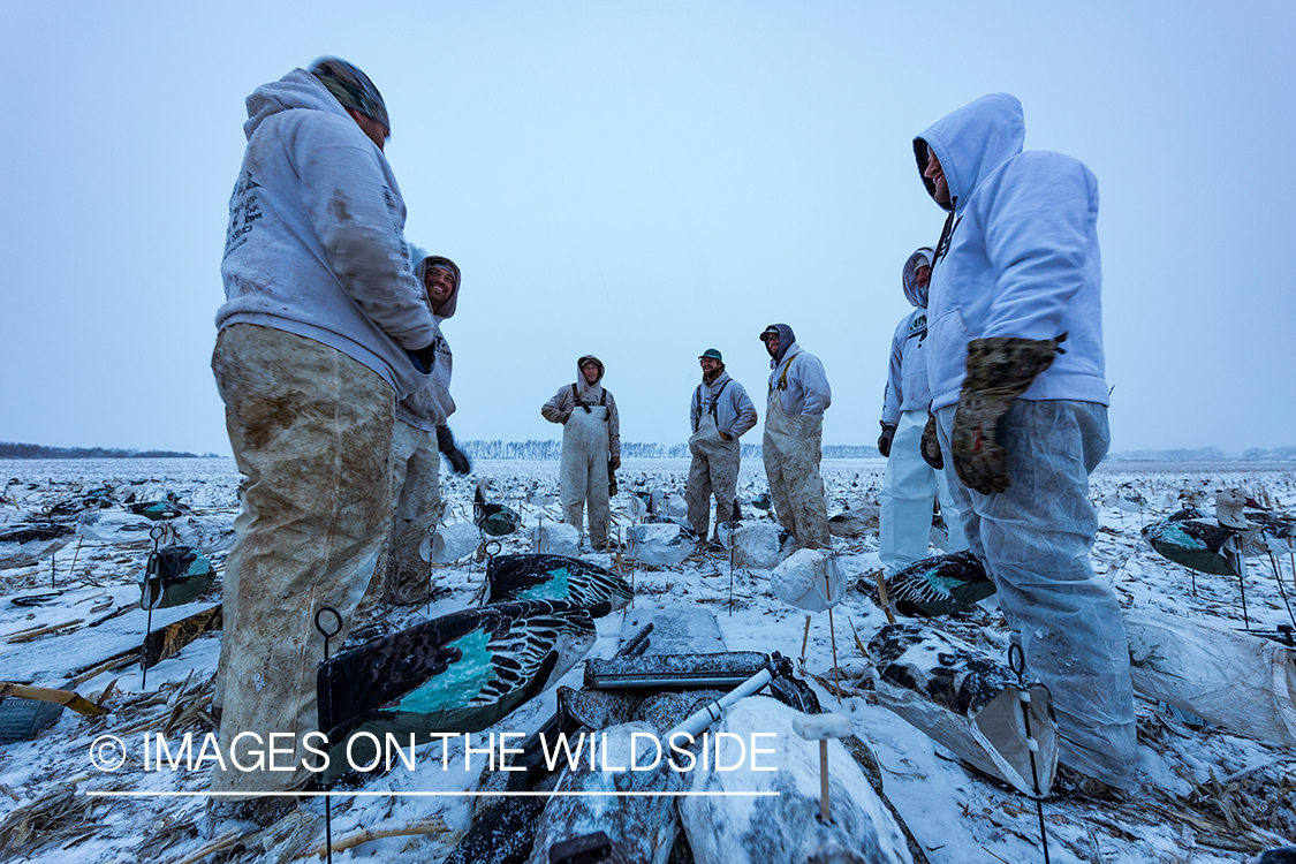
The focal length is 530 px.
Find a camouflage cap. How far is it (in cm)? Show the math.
Location: (351, 89)
Edge pixels: (317, 60), (391, 121)
Size in pixels = sqrt((391 - 317)^2 + (121 - 60)^2) = 96 px
Physical size: about 24.4 cm
Depth = focal length * physical size / size in pixels = 530 * 24.4 / 96 = 134.7 cm
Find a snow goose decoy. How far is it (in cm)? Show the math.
Location: (1210, 539)
Edge pixels: (1143, 535), (1257, 535)
Size in pixels = 1257 - 1143 = 114 px
Physical size: about 42.7 cm
Depth = focal length * physical size / size in pixels = 530 * 42.7 / 114 = 198.5 cm
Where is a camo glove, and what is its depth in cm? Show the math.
Location: (991, 404)
Edge pixels: (967, 486), (1015, 339)
Size in pixels = sqrt((1015 - 967)^2 + (486 - 339)^2) = 155 px
Physical size: about 31.7 cm
Depth = focal length * physical size / size in pixels = 530 * 31.7 / 155 = 108.4 cm
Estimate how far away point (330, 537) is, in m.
1.043
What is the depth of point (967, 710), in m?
0.936
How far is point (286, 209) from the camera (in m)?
1.092
